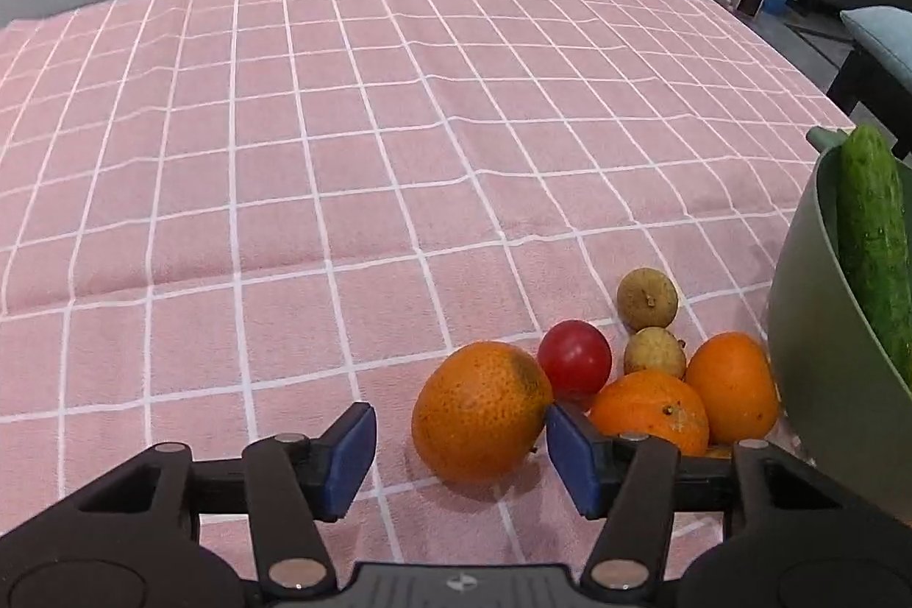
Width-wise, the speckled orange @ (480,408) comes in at 0.04 m.
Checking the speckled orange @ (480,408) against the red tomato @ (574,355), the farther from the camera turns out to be the red tomato.
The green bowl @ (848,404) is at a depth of 0.15 m.
